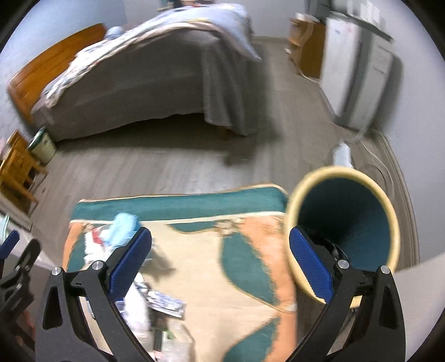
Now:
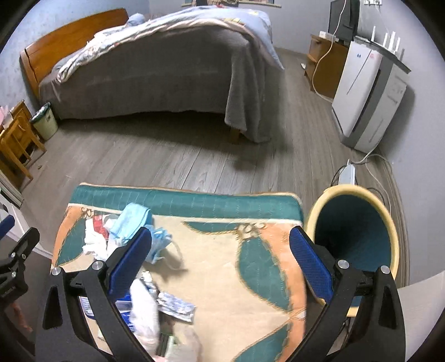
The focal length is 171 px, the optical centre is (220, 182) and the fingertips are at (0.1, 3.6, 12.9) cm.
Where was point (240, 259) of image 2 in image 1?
[223, 255]
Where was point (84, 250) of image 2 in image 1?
[86, 260]
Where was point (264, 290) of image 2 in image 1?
[249, 284]
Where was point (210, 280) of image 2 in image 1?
[197, 277]
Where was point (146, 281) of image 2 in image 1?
[138, 282]
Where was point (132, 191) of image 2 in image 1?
[122, 202]
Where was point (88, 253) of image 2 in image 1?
[89, 262]
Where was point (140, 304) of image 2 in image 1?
[131, 302]
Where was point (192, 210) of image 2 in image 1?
[175, 212]
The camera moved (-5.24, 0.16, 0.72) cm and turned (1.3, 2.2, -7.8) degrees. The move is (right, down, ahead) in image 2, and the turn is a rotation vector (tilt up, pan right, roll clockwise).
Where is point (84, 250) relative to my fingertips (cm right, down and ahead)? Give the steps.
In image 1: (86, 260)
Lens distortion: too large to triangulate
Depth by eye ≈ 21.2 cm
Right of the camera ≈ -24.0 cm
Down from the camera ≈ 12.0 cm
From the fingertips = (right, down, depth) - fingertips = (-24.0, 12.0, 21.2) - (0.1, 3.6, 12.9) = (-24.1, 8.4, 8.3) cm
Between the fingers? no
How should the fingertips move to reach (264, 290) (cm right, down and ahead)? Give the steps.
In image 1: (249, 284)
Lens distortion: too large to triangulate
Depth by eye ≈ 21.1 cm
Right of the camera ≈ 6.6 cm
Down from the camera ≈ 16.0 cm
From the fingertips = (right, down, depth) - fingertips = (6.6, 16.0, 21.1) - (0.1, 3.6, 12.9) = (6.5, 12.4, 8.2) cm
Between the fingers? no
